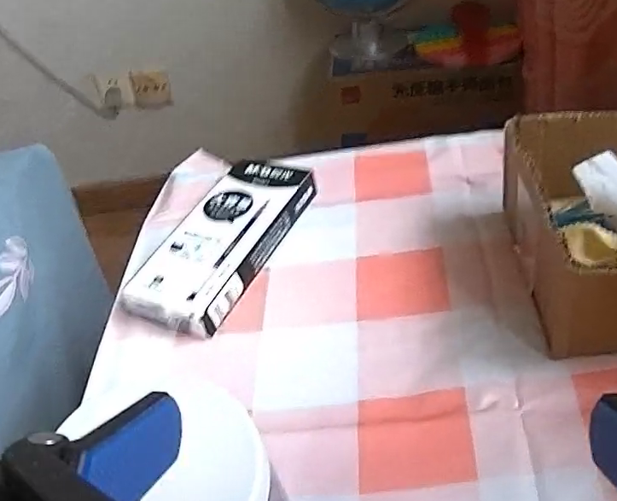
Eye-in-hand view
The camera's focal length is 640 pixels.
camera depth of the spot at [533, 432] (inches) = 11.2
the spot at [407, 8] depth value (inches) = 46.8
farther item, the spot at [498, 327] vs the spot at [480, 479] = spot at [498, 327]
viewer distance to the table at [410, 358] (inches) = 13.3
